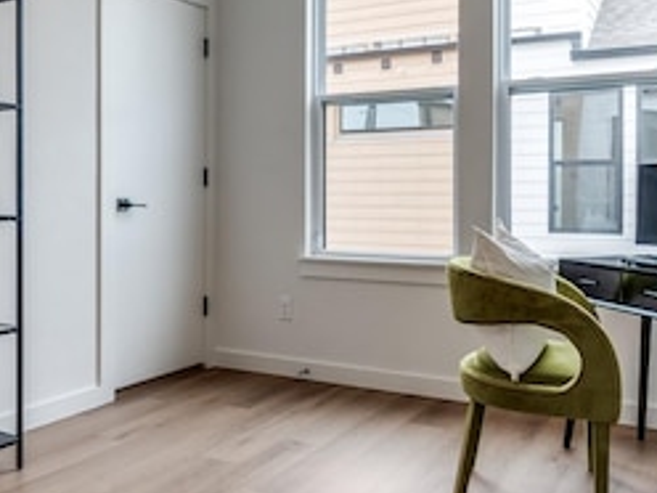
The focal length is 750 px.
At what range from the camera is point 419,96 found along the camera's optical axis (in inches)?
154

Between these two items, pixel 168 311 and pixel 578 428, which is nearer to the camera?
pixel 578 428

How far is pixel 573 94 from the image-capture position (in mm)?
3530

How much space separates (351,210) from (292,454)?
1.56m

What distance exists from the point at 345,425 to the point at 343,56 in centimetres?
199

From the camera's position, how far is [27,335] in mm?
3344

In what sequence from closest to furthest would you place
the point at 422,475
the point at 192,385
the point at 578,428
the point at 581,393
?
the point at 581,393 → the point at 422,475 → the point at 578,428 → the point at 192,385

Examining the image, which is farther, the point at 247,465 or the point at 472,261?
the point at 247,465

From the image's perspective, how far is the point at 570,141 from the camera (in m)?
3.55

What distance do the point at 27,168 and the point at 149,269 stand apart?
3.27 ft

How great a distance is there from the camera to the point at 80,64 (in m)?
3.55

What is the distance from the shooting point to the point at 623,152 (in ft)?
11.3

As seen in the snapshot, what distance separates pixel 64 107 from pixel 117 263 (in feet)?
2.80

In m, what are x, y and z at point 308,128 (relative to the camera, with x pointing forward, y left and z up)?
(4.19, 0.12, 0.67)

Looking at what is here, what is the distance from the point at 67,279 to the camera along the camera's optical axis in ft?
11.6

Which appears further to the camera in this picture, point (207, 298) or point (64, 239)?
point (207, 298)

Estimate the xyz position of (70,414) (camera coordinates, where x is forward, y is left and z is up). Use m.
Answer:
(3.54, 1.21, -0.78)

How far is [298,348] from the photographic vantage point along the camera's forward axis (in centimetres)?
428

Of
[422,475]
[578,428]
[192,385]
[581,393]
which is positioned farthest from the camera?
[192,385]

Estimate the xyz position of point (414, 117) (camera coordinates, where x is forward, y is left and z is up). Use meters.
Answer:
(3.96, -0.45, 0.69)

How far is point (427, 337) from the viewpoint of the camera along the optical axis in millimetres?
3891

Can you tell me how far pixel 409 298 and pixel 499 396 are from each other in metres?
1.55

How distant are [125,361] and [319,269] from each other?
114cm
